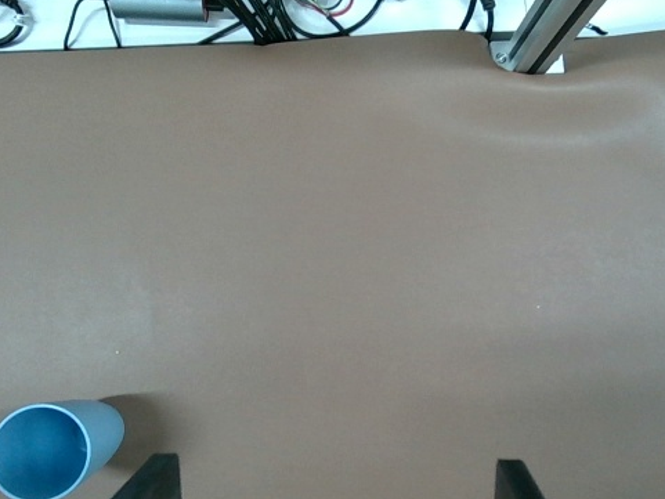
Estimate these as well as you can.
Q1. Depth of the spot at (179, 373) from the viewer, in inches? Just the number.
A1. 21.3

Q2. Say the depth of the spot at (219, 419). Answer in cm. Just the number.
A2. 53.3

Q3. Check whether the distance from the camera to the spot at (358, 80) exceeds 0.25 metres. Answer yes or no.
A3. Yes.

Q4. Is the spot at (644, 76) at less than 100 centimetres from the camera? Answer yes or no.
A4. Yes.

